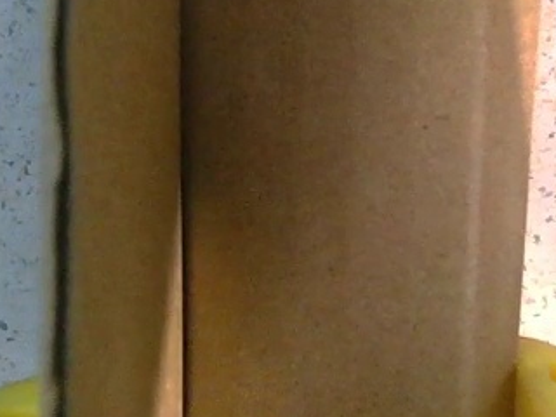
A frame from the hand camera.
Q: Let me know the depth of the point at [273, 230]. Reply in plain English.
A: 8.5 cm or so.
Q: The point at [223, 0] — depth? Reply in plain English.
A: Roughly 7.9 cm from the viewpoint.
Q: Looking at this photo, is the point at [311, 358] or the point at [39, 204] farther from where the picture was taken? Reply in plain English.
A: My answer is the point at [39, 204].
